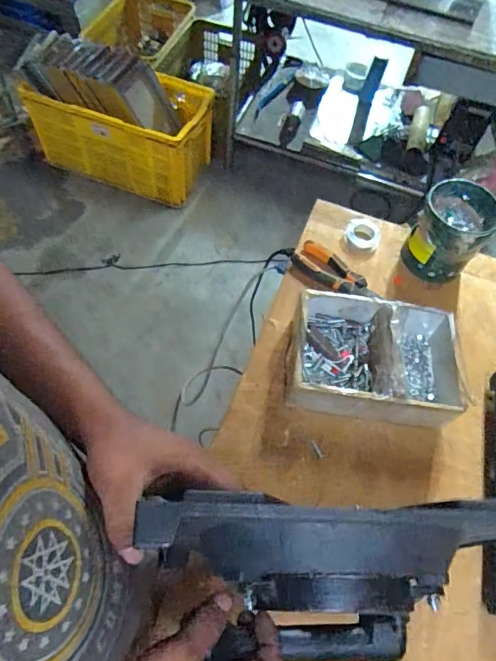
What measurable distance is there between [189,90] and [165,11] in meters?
0.58

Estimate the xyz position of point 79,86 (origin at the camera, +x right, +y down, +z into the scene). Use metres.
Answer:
(-0.588, -0.851, 1.579)

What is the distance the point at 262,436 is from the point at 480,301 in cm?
42.3

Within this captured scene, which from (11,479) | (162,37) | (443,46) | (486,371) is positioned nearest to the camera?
(11,479)

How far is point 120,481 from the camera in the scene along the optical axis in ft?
1.06

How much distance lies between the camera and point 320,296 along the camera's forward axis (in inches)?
25.69

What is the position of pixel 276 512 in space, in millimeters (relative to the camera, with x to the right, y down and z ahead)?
(18, 112, 295)

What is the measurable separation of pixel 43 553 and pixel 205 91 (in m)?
1.70

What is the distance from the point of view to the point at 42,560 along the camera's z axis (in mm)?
276

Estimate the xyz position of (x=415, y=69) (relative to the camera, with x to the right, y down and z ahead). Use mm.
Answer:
(530, -829, 1416)

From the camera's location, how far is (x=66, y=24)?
6.613 ft

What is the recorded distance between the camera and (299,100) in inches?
69.08

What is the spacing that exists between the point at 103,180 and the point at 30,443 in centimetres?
169.9

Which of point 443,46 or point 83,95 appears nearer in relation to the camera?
point 443,46

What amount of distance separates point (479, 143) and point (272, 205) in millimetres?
807

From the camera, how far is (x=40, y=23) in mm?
1990

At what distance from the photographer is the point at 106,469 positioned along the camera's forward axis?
0.33 meters

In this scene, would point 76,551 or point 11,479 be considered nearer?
point 11,479

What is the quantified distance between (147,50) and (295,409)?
1916 mm

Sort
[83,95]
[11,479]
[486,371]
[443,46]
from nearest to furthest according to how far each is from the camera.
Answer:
1. [11,479]
2. [486,371]
3. [443,46]
4. [83,95]

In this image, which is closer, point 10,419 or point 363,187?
point 10,419

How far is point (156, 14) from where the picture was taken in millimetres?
1947

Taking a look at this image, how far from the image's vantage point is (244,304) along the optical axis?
1601mm
